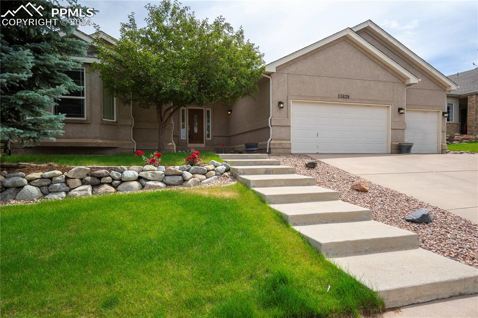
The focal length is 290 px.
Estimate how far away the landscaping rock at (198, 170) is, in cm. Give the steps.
Edges: (188, 170), (207, 171)
Actual size ≈ 41.0 cm
Size in the image = √((207 − 188)² + (171 − 170)²) = 19 px
Depth = focal length × actual size / size in the image = 290 × 41.0 / 19 = 625.8 cm
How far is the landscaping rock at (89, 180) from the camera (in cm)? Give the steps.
Edges: (82, 179), (100, 182)
Actual size ≈ 36.4 cm
Size in the image = √((100 − 82)² + (182 − 179)²) = 18 px
Depth = focal length × actual size / size in the image = 290 × 36.4 / 18 = 586.4 cm
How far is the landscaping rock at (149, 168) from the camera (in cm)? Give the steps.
Edges: (142, 168), (157, 168)
Actual size ≈ 31.6 cm
Size in the image = 157 − 142 = 15 px
Depth = focal length × actual size / size in the image = 290 × 31.6 / 15 = 610.9 cm
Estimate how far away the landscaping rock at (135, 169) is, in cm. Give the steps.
Edges: (129, 167), (142, 170)
Actual size ≈ 28.0 cm
Size in the image = √((142 − 129)² + (170 − 167)²) = 13 px
Depth = focal length × actual size / size in the image = 290 × 28.0 / 13 = 624.6 cm
